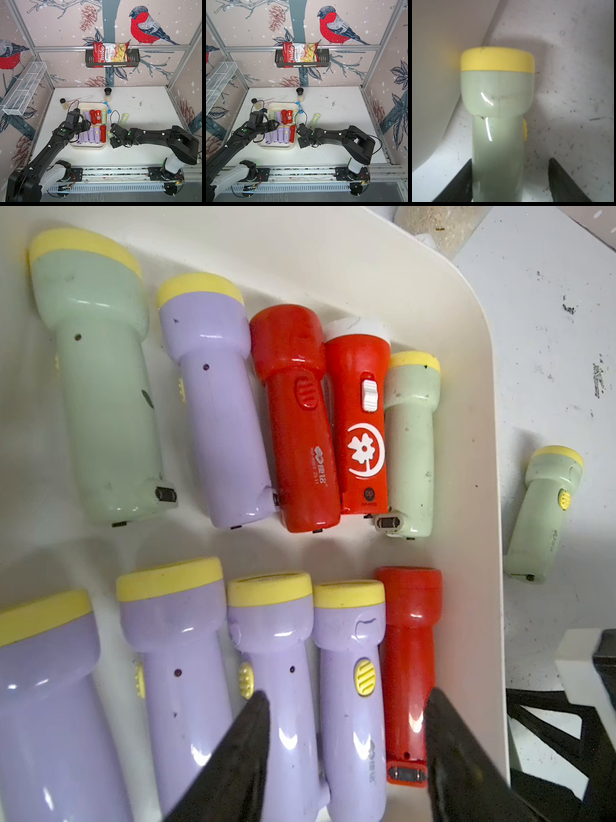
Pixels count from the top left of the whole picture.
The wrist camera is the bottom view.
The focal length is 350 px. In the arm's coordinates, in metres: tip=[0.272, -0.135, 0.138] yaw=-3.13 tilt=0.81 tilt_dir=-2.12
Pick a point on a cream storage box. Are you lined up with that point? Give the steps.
Cream storage box: pixel (467, 311)
Going straight down, the gripper lands at: (261, 650)
Offset right in the image ≈ 0.122 m
Offset up in the image ≈ 0.197 m
Image right, in the arm's axes = (cos(yaw), sin(yaw)) = (cos(-3.13), sin(-3.13)) = (-1.000, -0.012)
Image up, in the arm's axes = (-sin(yaw), cos(yaw)) = (0.012, -1.000)
Move = offset right · image right + offset up · image up = 0.122 · (-1.000, -0.012) + 0.197 · (0.012, -1.000) = (-0.120, -0.198) m
Goal = tip + move = (0.272, -0.135) + (-0.120, -0.198) = (0.152, -0.333) m
Distance to move = √((-0.120)² + (-0.198)²) = 0.232 m
Lined up (within 0.02 m)? 0.232 ≥ 0.02, so no
